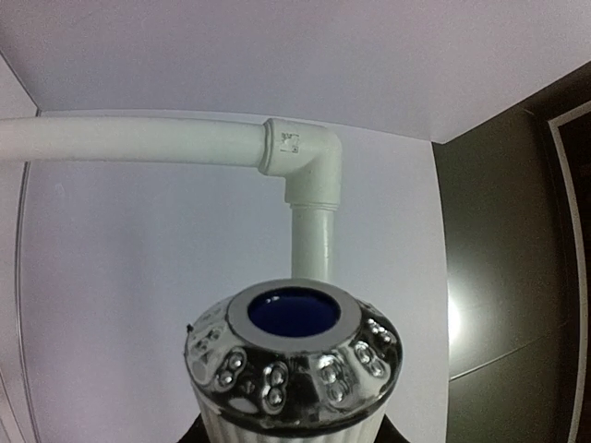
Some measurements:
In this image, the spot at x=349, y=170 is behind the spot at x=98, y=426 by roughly 0.252 metres.
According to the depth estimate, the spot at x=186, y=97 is 0.539 metres from the camera.
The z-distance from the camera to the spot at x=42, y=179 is 0.466 metres.
